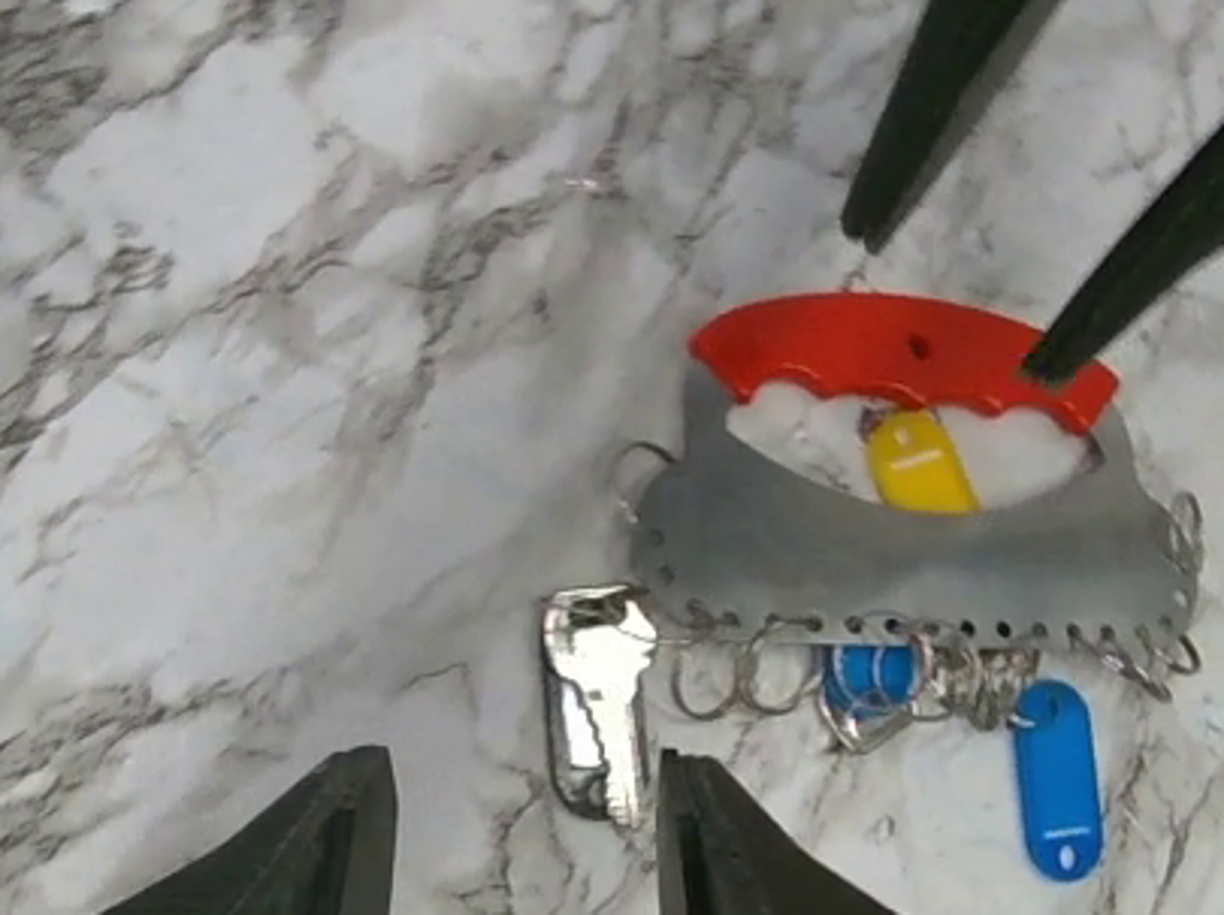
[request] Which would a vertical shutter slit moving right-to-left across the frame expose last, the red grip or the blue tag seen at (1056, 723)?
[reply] the red grip
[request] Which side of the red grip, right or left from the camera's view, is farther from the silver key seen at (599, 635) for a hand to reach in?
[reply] right
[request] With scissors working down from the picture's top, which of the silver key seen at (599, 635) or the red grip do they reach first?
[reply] the red grip
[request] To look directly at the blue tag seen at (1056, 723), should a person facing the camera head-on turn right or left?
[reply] left
